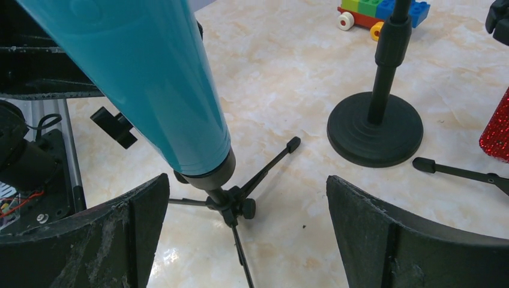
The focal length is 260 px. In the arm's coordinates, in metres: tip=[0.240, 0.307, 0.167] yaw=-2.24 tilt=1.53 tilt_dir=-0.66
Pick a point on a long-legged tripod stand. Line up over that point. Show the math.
Long-legged tripod stand: pixel (237, 206)
Going straight down, the gripper lands at: (247, 181)
Error right in the picture ≈ -0.038 m
Error up in the picture ≈ 0.041 m, after correcting for the viewing angle (in raw pixels, the point is below the landing spot)
Picture right, in the arm's axes = (cos(yaw), sin(yaw)) = (cos(-2.24), sin(-2.24)) = (-0.620, -0.784)
Picture up, in the arm's axes = (-sin(yaw), cos(yaw)) = (0.784, -0.620)
Move = error right · picture right + error up · picture up = -0.038 · (-0.620, -0.784) + 0.041 · (0.784, -0.620) = (0.056, 0.004) m
Goal = tip + move = (0.240, 0.307) + (0.056, 0.004) = (0.296, 0.311) m
Distance to move = √(0.056² + 0.004²) = 0.056 m
Lined up to begin with (within 0.02 m)? 0.056 ≥ 0.02, so no
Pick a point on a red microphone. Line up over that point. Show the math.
Red microphone: pixel (493, 139)
Going straight down, the gripper lands at: (247, 181)
Error right in the picture ≈ 0.190 m
Error up in the picture ≈ 0.057 m
Picture right, in the arm's axes = (cos(yaw), sin(yaw)) = (cos(-2.24), sin(-2.24)) = (-0.620, -0.784)
Picture up, in the arm's axes = (-sin(yaw), cos(yaw)) = (0.784, -0.620)
Move = error right · picture right + error up · picture up = 0.190 · (-0.620, -0.784) + 0.057 · (0.784, -0.620) = (-0.073, -0.184) m
Goal = tip + move = (0.240, 0.307) + (-0.073, -0.184) = (0.167, 0.123) m
Distance to move = √((-0.073)² + (-0.184)²) = 0.198 m
Lined up to begin with (within 0.02 m)? 0.198 ≥ 0.02, so no
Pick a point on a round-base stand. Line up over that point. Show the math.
Round-base stand: pixel (377, 146)
Going straight down, the gripper lands at: (247, 181)
Error right in the picture ≈ 0.121 m
Error up in the picture ≈ 0.105 m
Picture right, in the arm's axes = (cos(yaw), sin(yaw)) = (cos(-2.24), sin(-2.24)) = (-0.620, -0.784)
Picture up, in the arm's axes = (-sin(yaw), cos(yaw)) = (0.784, -0.620)
Move = error right · picture right + error up · picture up = 0.121 · (-0.620, -0.784) + 0.105 · (0.784, -0.620) = (0.007, -0.160) m
Goal = tip + move = (0.240, 0.307) + (0.007, -0.160) = (0.247, 0.147) m
Distance to move = √(0.007² + (-0.160)²) = 0.160 m
Lined up to begin with (within 0.02 m)? 0.160 ≥ 0.02, so no
